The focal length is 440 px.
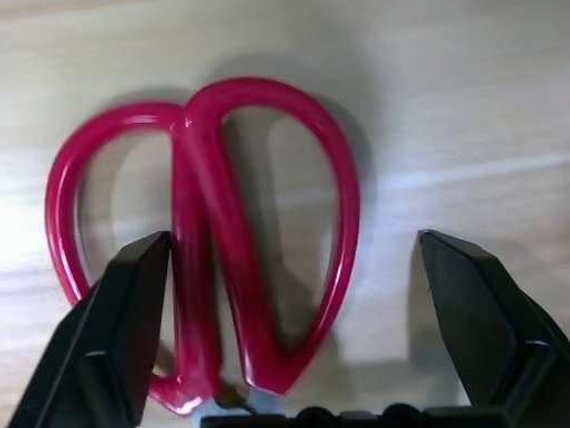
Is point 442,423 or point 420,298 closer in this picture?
point 442,423

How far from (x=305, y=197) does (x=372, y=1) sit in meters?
0.061

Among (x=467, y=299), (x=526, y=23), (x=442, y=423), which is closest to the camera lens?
(x=442, y=423)

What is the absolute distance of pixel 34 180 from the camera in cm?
12.7

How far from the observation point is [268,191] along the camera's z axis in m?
0.130

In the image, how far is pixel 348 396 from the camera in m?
0.130

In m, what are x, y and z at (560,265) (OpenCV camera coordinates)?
(0.083, 0.016, 0.130)

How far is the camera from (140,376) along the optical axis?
0.092 metres

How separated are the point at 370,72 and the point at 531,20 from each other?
5.1 cm

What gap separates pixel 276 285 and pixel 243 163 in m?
0.038

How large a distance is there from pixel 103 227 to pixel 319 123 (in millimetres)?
70

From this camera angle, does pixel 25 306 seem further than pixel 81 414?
Yes

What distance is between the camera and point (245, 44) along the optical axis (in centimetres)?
12.9

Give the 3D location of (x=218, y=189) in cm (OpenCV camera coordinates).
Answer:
(-1.8, -0.7, 12.1)

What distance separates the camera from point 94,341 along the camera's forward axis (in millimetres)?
77

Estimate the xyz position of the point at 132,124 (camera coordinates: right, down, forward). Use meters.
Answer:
(-0.042, -0.025, 0.122)

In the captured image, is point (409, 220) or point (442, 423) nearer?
point (442, 423)

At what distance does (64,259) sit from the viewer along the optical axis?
0.403 feet

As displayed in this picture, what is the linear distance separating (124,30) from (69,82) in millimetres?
22

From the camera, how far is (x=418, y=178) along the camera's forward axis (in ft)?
0.432

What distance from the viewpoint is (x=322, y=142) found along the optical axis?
0.413 feet

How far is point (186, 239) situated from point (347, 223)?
0.150 ft

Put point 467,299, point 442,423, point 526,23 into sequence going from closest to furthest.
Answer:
point 442,423 → point 467,299 → point 526,23
